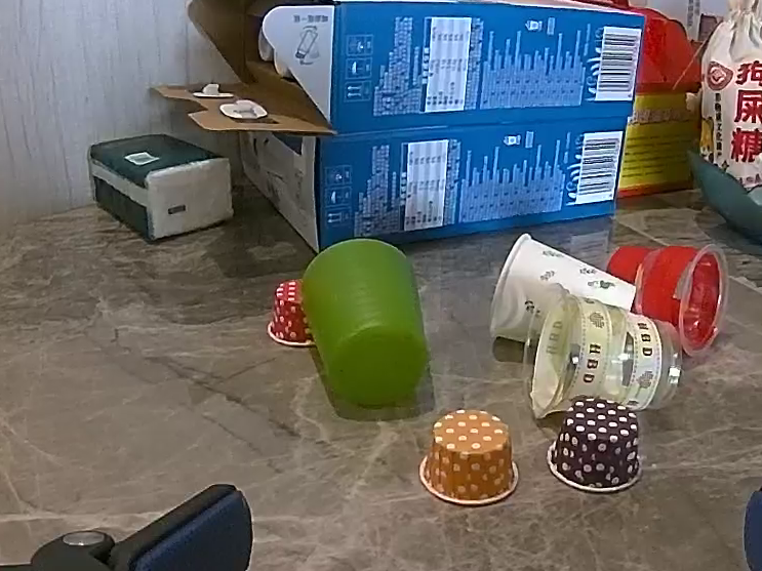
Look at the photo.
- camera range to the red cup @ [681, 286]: 47.3cm.
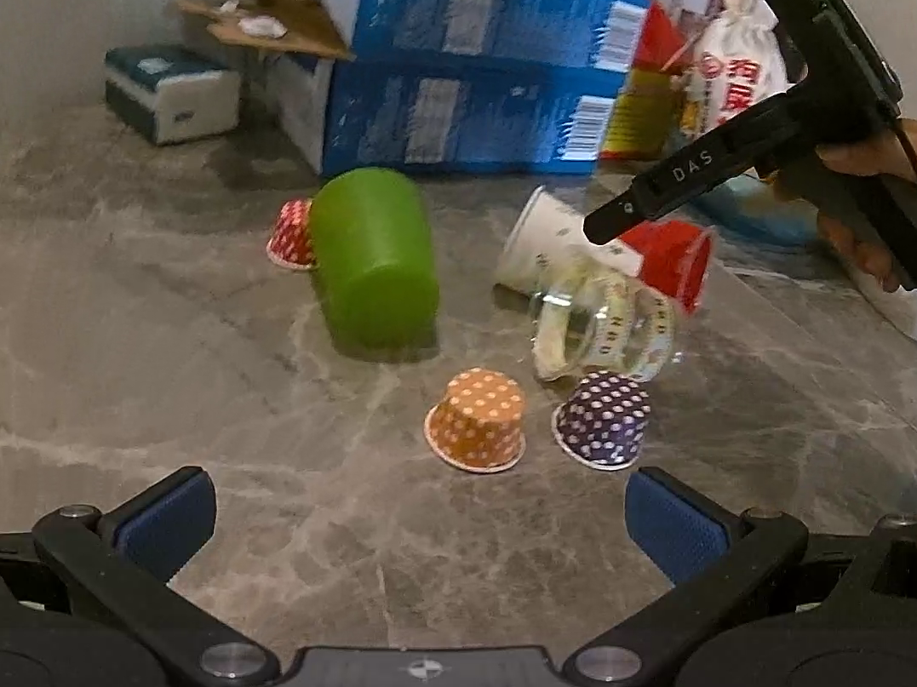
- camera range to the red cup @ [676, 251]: 37.8cm.
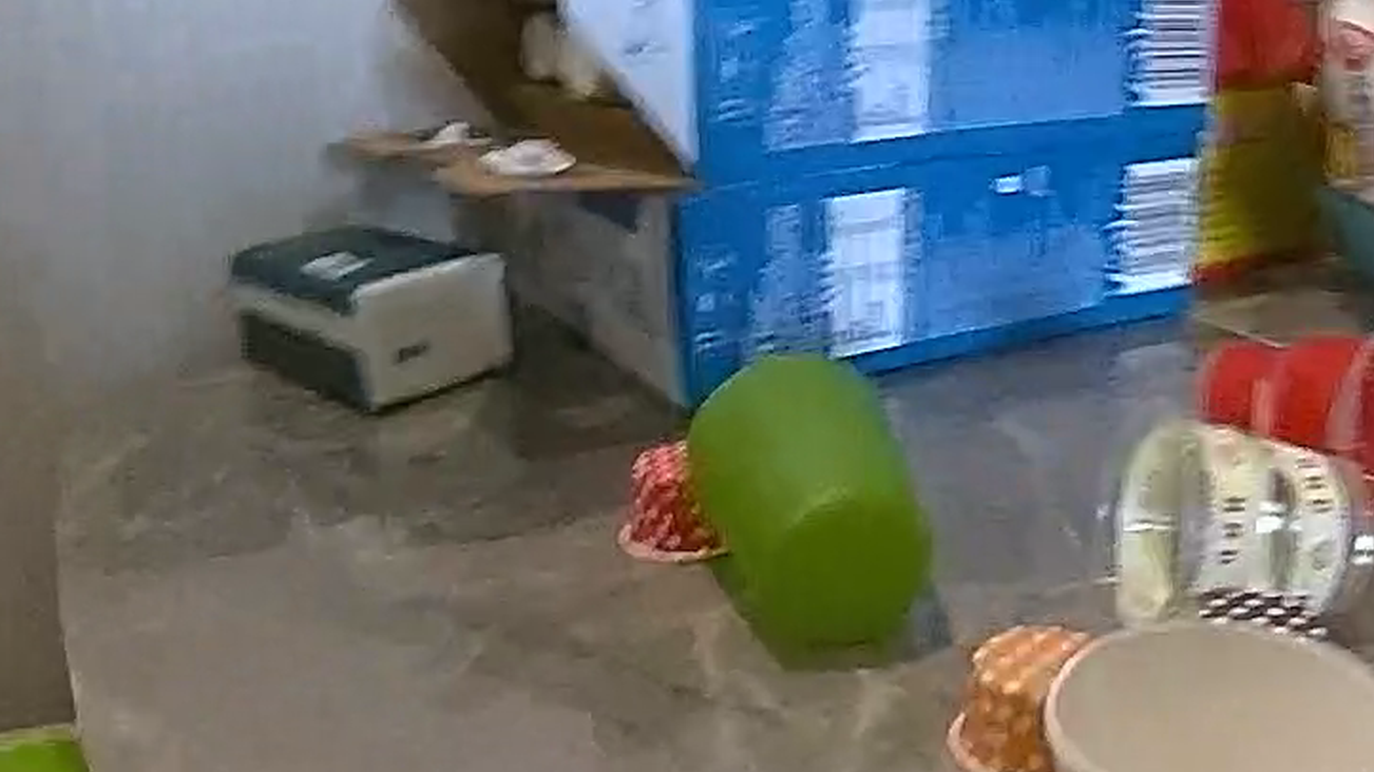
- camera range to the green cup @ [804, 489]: 42.7cm.
